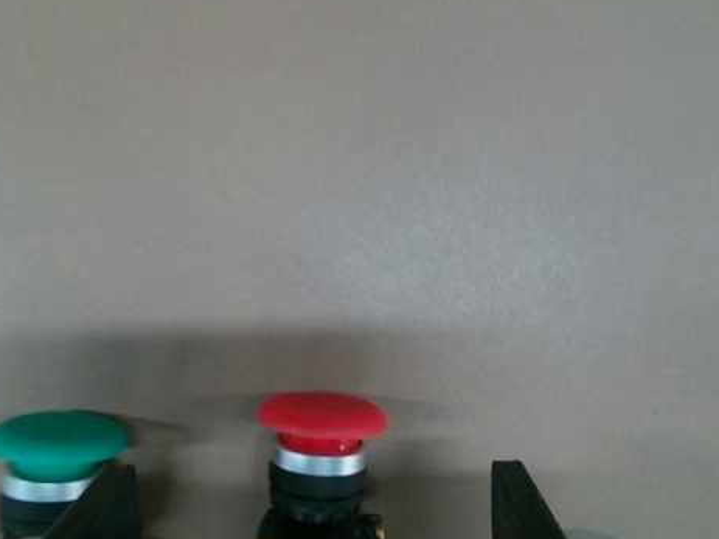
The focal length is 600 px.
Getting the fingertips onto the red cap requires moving 0.0 centimeters right, 0.9 centimeters up and 1.4 centimeters forward.
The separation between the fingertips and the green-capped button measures 8.0 centimeters.
